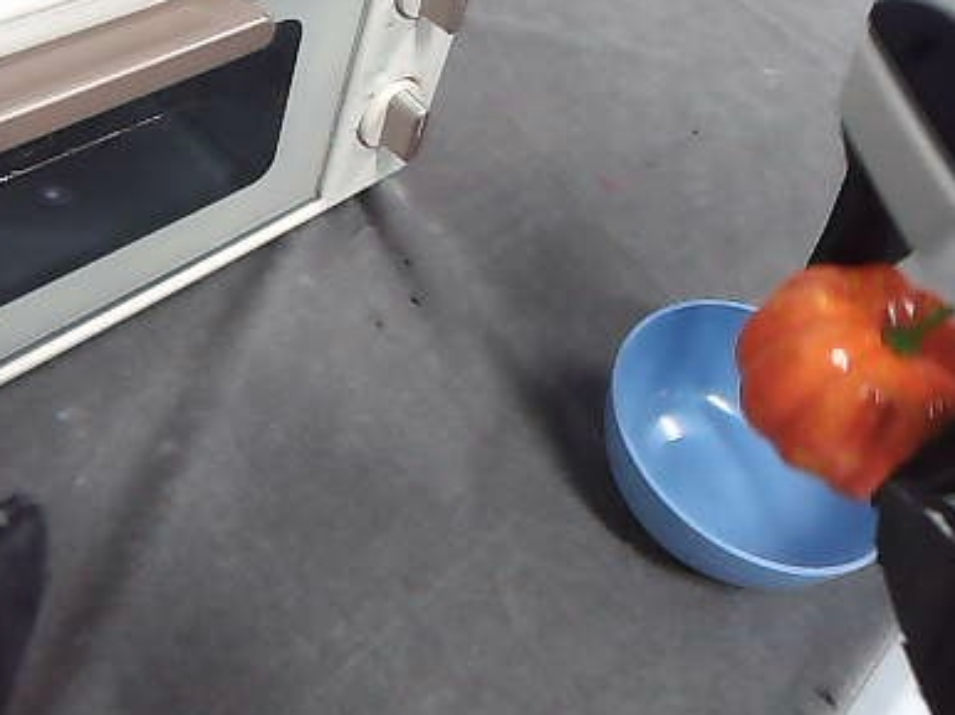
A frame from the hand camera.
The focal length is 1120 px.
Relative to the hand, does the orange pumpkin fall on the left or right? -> right
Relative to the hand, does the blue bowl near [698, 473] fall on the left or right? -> right
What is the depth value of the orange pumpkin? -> about 299 mm
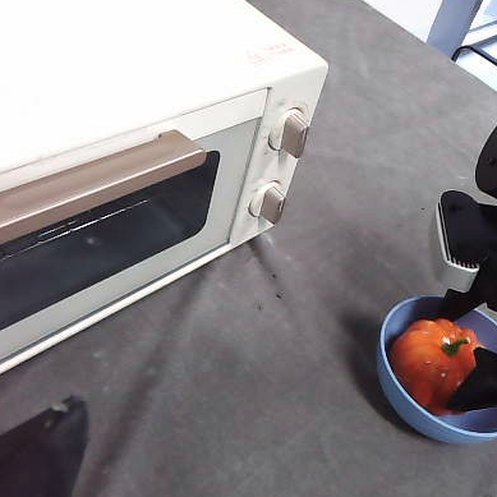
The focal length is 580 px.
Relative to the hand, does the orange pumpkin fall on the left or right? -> right
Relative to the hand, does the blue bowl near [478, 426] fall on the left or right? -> right
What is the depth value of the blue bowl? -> about 482 mm
